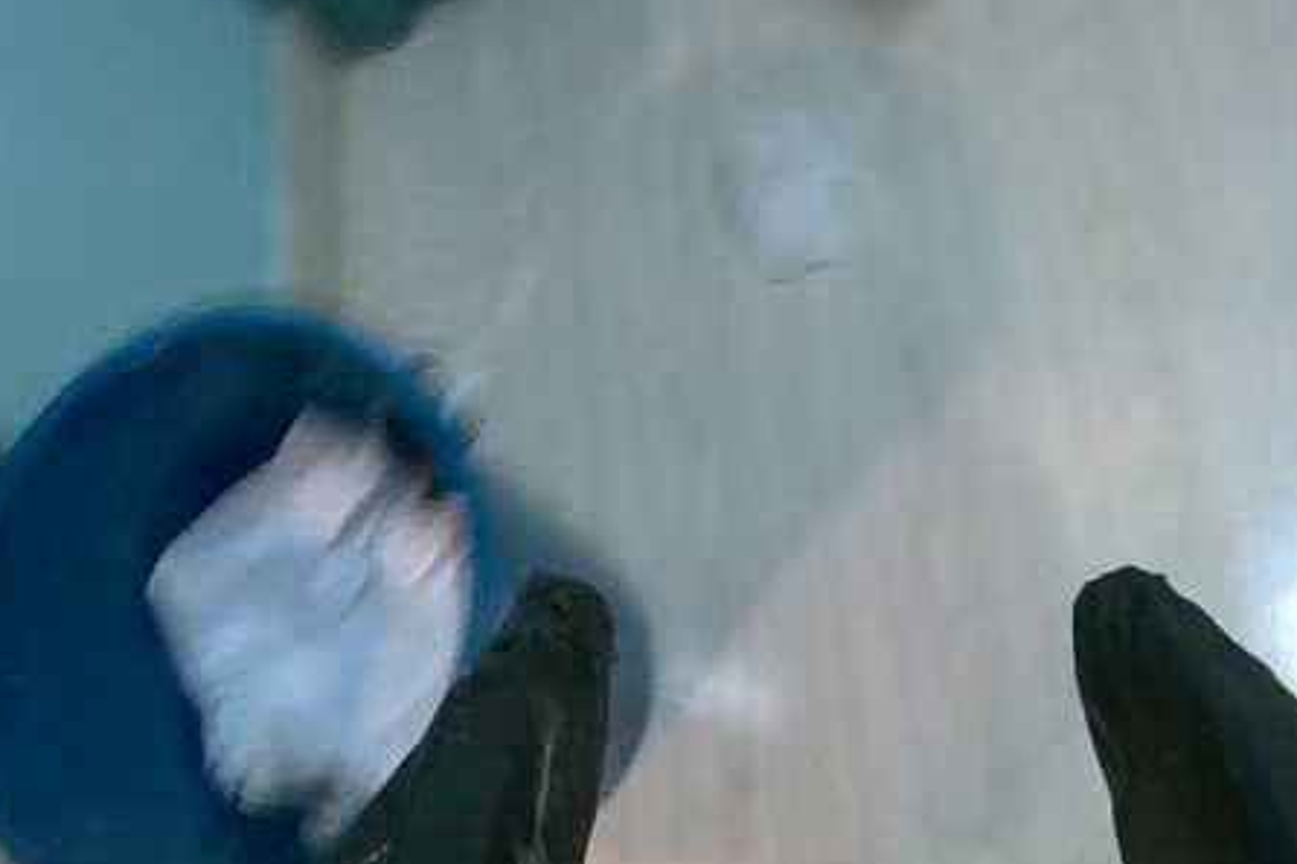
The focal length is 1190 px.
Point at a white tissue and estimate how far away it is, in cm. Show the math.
Pixel: (309, 600)
Endpoints: (204, 744), (430, 497)
Apparent size = √((430 − 204)² + (744 − 497)²) = 335 px
Real size ≈ 19.6 cm
Distance = focal length × real size ÷ apparent size = 1190 × 19.6 ÷ 335 = 69.6 cm
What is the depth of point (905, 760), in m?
0.771
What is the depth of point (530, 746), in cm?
8.0
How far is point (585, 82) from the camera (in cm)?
93.9
